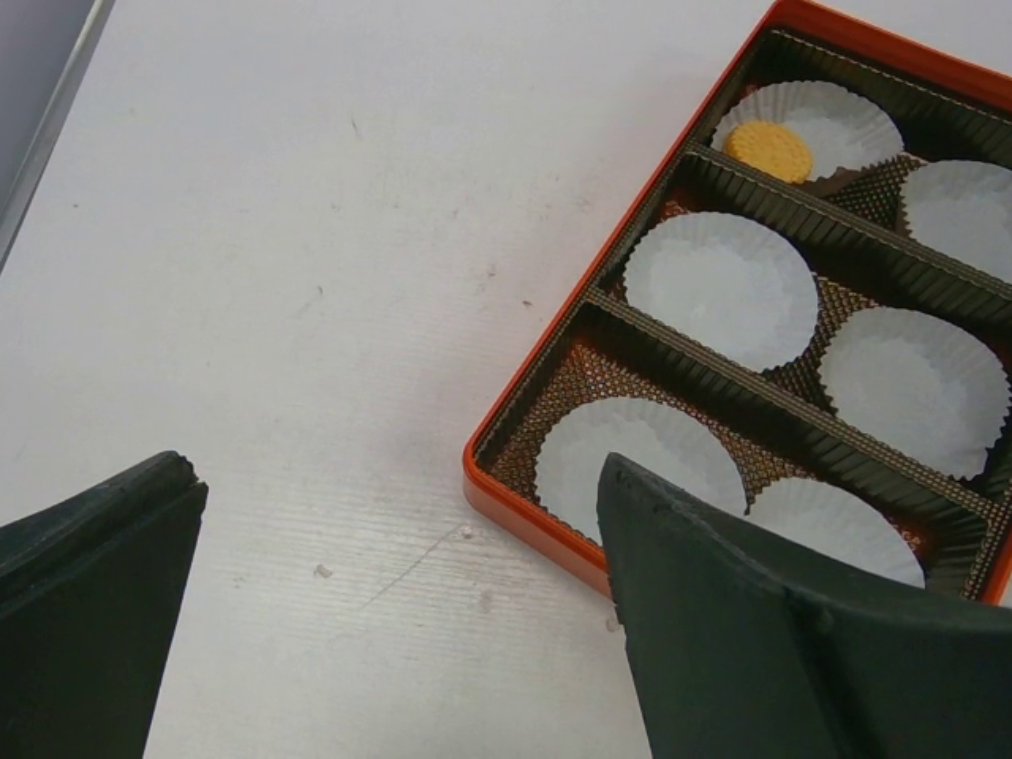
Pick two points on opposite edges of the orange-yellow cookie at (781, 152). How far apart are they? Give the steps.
Physical size ≈ 4.7 cm
Opposite edges: (732, 130), (811, 166)
Apparent size = √((811 - 732)² + (166 - 130)²) = 87 px
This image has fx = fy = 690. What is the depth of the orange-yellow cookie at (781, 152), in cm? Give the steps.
Distance from the camera = focal length · physical size / apparent size = 690 · 4.7 / 87 = 37.3 cm
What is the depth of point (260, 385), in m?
0.368
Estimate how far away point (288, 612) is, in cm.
32.3
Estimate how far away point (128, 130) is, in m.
0.440
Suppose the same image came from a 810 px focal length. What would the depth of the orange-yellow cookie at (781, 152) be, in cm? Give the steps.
Distance from the camera = focal length · physical size / apparent size = 810 · 4.7 / 87 = 43.8 cm
